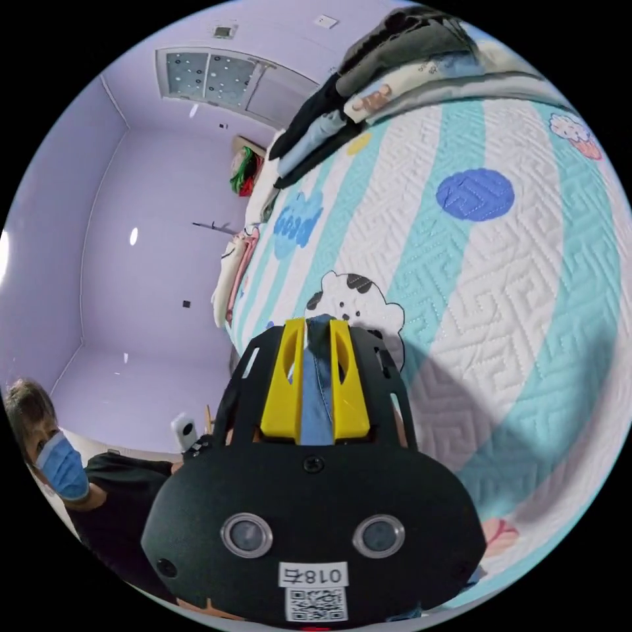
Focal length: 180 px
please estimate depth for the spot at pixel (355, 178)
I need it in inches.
Around 8.5 inches
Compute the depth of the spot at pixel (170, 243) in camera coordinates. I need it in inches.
Around 69.4 inches
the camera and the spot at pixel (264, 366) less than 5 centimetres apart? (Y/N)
N
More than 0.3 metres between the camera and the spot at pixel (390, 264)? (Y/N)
N
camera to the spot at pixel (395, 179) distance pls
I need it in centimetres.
Around 15.8 centimetres
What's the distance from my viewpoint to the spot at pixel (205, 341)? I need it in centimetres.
Around 250.2 centimetres
